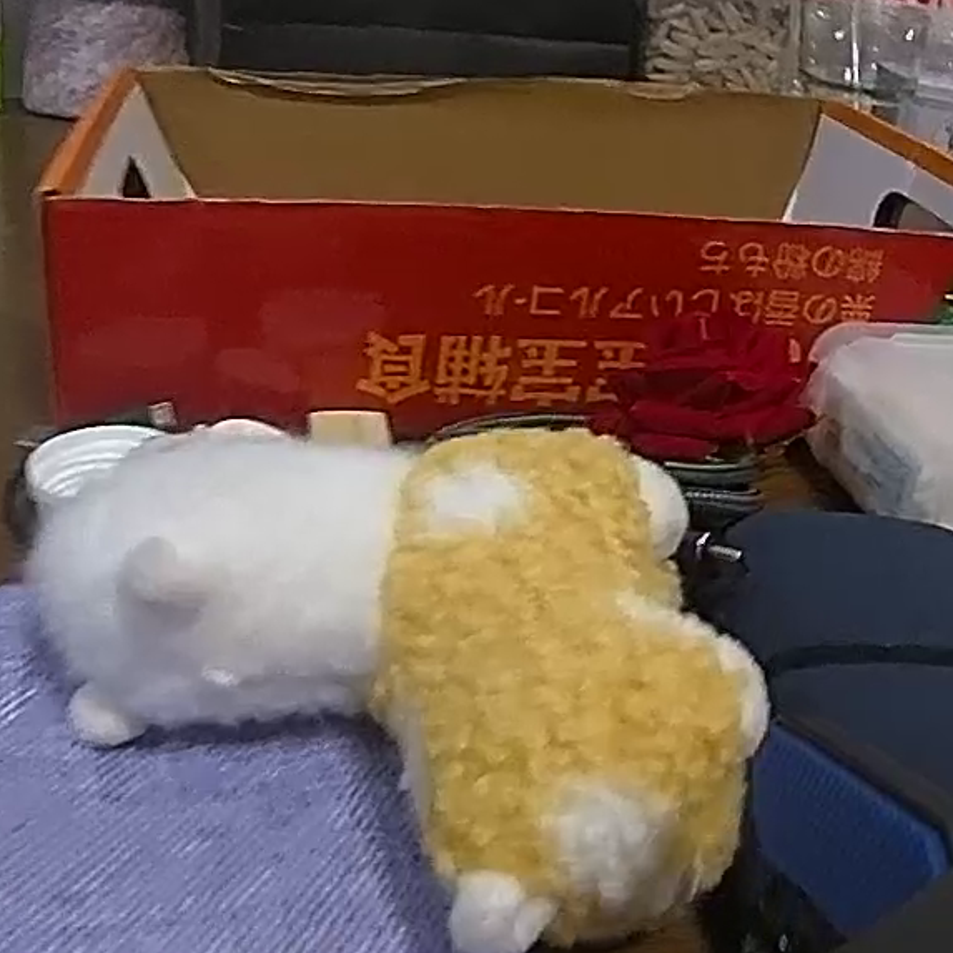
Tell me if the plush toy located at x=579, y=727 would slide into a 2 cm opening without touching the sides.
nope

Who's closer to the camera, the plush toy located at x=579, y=727 or the red box? Reply in plain English.
Going with the plush toy.

